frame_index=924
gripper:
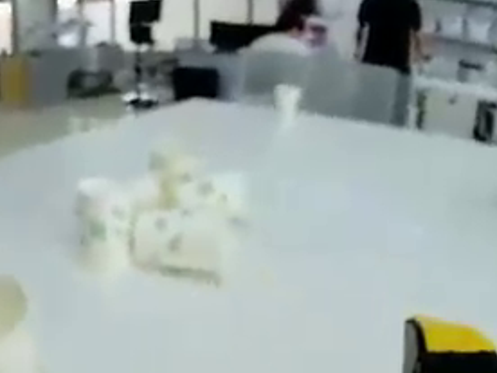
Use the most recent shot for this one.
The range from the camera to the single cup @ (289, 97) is 1.022 meters.
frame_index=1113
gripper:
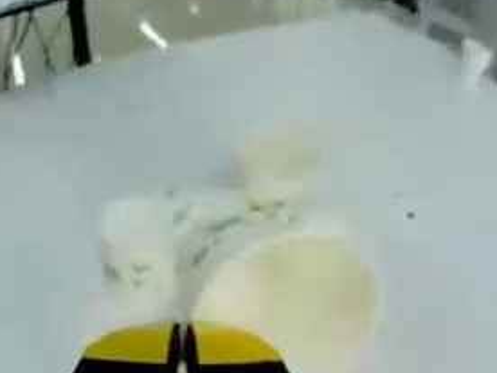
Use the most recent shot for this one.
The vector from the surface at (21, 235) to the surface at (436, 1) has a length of 2.090 meters.
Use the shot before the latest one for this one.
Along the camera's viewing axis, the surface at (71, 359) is 0.247 meters out.
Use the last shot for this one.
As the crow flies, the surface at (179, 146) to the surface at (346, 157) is 0.218 meters.
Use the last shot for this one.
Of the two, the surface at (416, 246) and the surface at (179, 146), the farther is the surface at (179, 146).
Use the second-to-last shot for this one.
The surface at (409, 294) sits 0.360 meters from the camera.
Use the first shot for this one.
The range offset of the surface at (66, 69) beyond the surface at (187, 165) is 4.351 meters.
